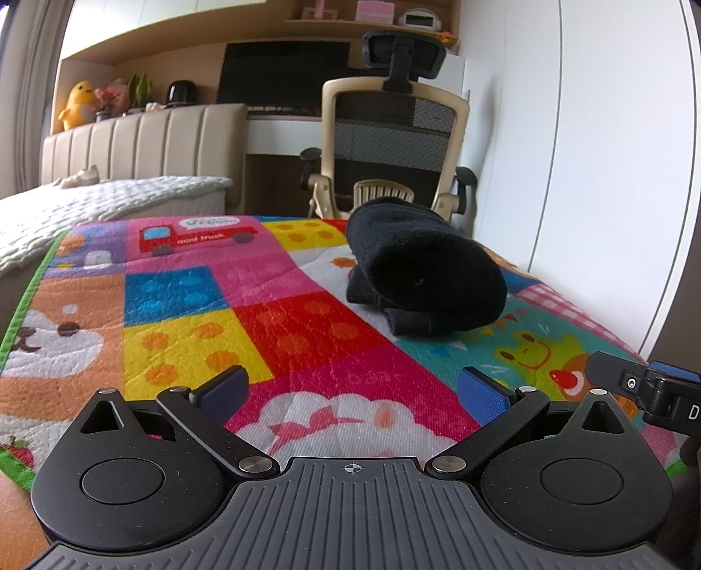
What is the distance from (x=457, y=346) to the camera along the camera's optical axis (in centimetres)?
25.3

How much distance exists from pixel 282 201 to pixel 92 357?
161.7 centimetres

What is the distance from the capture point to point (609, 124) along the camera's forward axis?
0.35 metres

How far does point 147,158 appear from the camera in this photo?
1.21 m

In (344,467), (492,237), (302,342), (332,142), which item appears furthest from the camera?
(332,142)

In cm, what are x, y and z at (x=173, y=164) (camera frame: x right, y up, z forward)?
(-77.5, 54.9, 121.6)

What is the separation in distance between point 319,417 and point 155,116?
1.56m

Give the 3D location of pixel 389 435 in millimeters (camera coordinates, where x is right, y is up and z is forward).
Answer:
(19, -74, 157)

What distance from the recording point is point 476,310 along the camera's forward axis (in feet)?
0.84

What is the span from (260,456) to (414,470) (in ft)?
0.11

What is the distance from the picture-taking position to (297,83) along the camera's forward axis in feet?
4.69

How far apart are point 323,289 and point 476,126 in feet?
3.44

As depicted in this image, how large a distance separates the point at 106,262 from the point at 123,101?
1.84 m

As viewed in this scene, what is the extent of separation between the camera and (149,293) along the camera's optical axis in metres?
0.26

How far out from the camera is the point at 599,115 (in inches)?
14.72

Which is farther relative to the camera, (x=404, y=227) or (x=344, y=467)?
(x=404, y=227)

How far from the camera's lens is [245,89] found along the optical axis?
4.701 feet

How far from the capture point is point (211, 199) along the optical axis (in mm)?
1099

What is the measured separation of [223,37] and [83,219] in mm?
1517

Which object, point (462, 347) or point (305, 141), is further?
point (305, 141)

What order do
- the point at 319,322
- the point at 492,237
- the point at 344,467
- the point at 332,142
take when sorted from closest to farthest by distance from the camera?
the point at 344,467 < the point at 319,322 < the point at 492,237 < the point at 332,142

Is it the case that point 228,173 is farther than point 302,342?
Yes

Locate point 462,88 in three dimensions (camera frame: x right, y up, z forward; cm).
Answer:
(49.5, 90.1, 121.4)
